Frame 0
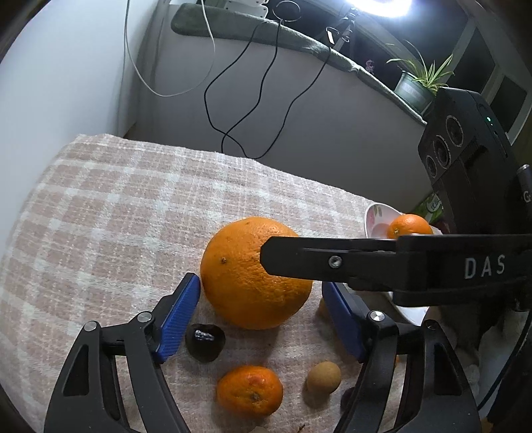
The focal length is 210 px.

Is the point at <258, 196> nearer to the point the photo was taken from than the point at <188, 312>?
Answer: nope
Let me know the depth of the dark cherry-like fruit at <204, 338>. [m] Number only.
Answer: 0.10
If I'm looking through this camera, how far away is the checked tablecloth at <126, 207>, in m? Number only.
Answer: 0.15
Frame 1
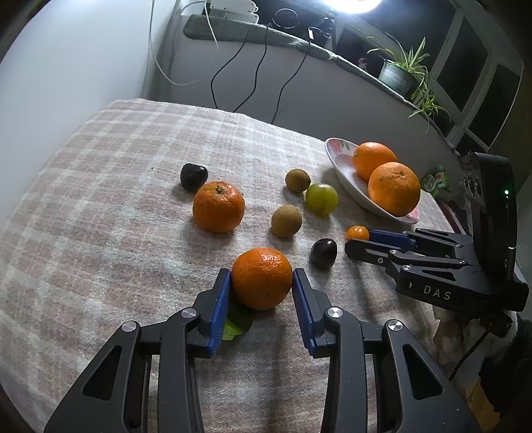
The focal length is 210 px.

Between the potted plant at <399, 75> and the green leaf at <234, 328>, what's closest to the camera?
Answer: green leaf
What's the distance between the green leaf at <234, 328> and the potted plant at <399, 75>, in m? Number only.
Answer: 0.87
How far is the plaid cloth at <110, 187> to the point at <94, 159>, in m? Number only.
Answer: 0.06
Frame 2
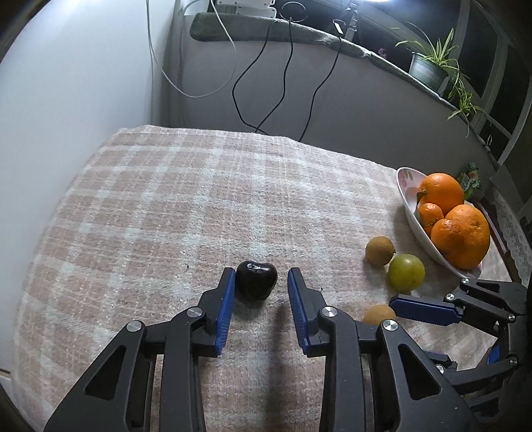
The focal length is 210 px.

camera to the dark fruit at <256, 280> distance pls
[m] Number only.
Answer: 0.11
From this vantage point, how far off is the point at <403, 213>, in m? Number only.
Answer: 0.21
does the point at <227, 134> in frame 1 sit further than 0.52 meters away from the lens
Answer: nope
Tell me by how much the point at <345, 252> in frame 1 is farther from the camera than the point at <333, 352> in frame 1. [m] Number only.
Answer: 0.12
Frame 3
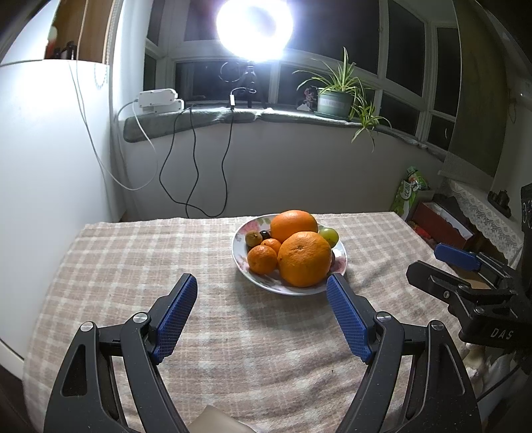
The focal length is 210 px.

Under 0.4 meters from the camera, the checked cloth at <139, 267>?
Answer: yep
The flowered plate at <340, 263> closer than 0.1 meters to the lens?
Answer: nope
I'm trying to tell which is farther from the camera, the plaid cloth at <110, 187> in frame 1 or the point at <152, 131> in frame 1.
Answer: point at <152, 131> in frame 1
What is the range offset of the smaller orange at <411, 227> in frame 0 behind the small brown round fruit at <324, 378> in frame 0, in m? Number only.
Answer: 0.10
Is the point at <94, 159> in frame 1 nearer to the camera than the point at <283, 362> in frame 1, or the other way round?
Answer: point at <283, 362> in frame 1
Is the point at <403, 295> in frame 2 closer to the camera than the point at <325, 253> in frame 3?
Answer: yep
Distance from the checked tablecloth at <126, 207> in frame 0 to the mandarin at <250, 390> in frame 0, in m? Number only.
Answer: 0.16
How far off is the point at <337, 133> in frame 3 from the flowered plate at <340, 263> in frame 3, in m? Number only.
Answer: 0.53
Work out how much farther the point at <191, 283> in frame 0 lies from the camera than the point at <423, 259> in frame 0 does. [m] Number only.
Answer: 0.06
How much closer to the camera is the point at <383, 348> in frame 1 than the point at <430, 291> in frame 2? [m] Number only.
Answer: 0.08
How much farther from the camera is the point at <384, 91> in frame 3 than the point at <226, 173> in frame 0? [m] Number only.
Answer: 1.01
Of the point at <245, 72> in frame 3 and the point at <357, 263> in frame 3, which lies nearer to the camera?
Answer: point at <357, 263> in frame 3
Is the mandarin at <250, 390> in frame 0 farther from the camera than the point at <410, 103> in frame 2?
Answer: nope
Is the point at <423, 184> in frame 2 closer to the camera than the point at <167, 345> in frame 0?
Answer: nope
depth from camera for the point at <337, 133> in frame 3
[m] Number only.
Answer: 0.64
